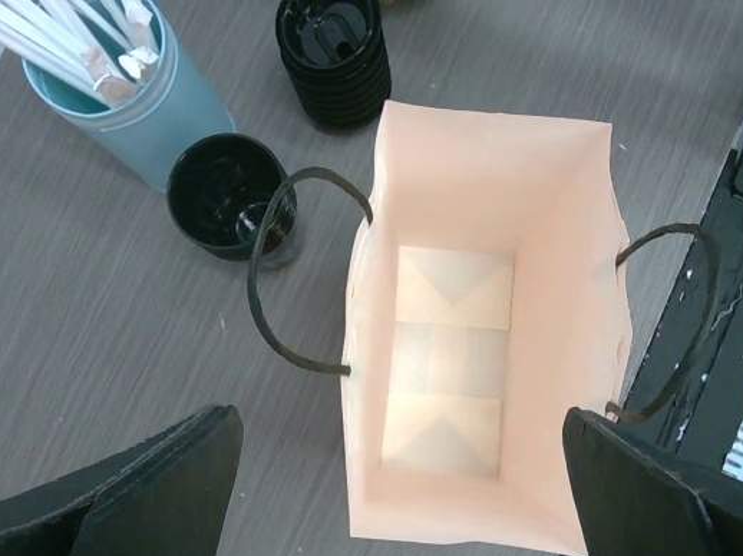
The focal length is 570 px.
- how long the paper bag is? Report lengths in mm. Answer in JSON.
- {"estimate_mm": 202}
- For a 200mm opening, is the paper bag narrow enough? Answer in JSON.
- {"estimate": true}
- What is the distance between the camera and the blue cup at pixel (177,111)? Report lengths in mm. Answer in JSON.
- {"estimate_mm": 435}
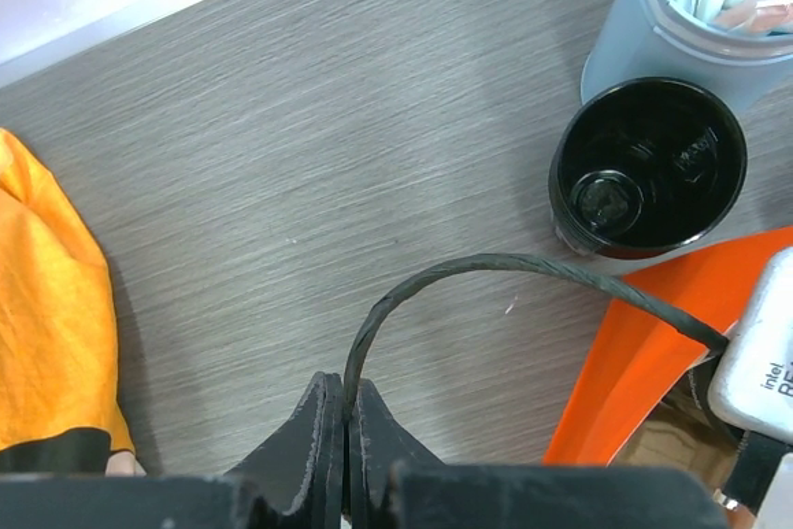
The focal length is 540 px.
- For a 50mm opening, is the black round cup narrow enough? Answer in JSON.
- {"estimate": false}
- What is the distance between the camera and the black round cup? Report lengths in mm. Answer in JSON.
- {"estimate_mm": 329}
